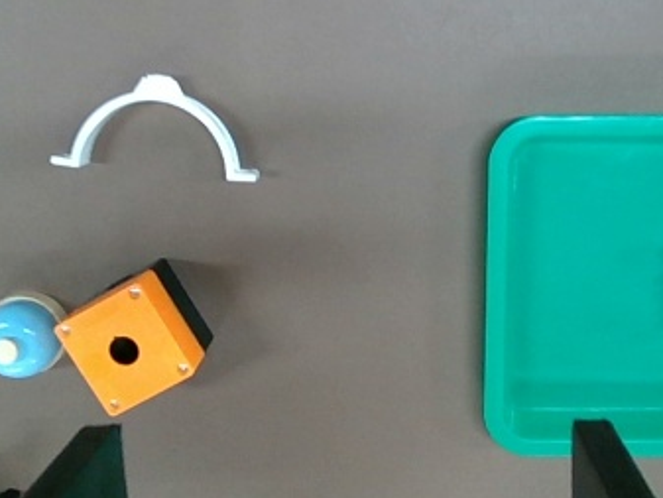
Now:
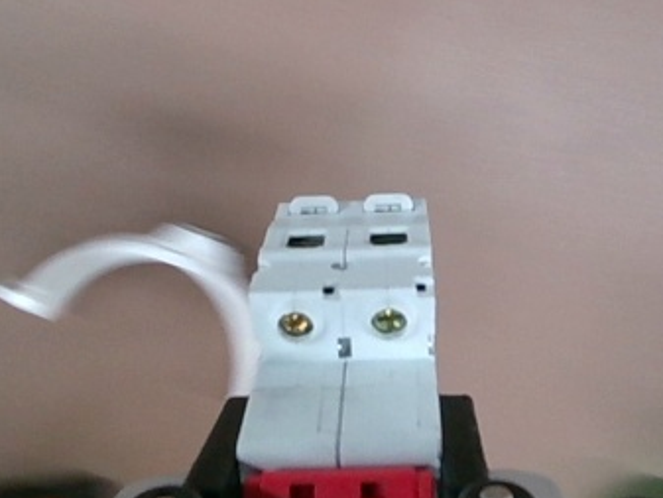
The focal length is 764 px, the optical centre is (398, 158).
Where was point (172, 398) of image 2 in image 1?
[189, 189]
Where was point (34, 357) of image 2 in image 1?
[96, 198]
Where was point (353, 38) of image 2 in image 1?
out of view
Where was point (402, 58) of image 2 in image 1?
out of view
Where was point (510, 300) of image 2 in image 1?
[370, 40]
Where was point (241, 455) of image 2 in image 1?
on the gripper
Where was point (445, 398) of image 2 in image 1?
on the gripper
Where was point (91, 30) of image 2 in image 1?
out of view
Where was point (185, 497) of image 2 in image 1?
on the gripper
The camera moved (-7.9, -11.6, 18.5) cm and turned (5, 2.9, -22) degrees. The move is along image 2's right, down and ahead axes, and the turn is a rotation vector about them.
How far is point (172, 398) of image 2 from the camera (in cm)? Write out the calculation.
In image 1: (189, 189)
Lens distortion: small
With the camera's turn undone = (189, 189) rotated by (-5, -2.9, 22) degrees = (138, 166)
Disparity in y = 166 − 398 = -232 px
Pixels from centre = 166 − 158 = 8 px
Depth = (focal length × move down − pixels from centre × move ahead) ÷ disparity = (764 × (-11.6) − 8 × 18.5) ÷ (-232) = (-8862.4 − 148) ÷ (-232) = -9010.4 ÷ (-232) = 38.8 cm
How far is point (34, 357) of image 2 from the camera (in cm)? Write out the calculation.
In image 1: (96, 198)
Lens distortion: small
With the camera's turn undone = (96, 198) rotated by (-5, -2.9, 22) degrees = (45, 139)
Disparity in y = 139 − 357 = -218 px
Pixels from centre = 139 − 158 = -19 px
Depth = (focal length × move down − pixels from centre × move ahead) ÷ disparity = (764 × (-11.6) − (-19) × 18.5) ÷ (-218) = (-8862.4 − (-351.5)) ÷ (-218) = -8510.9 ÷ (-218) = 39.0 cm
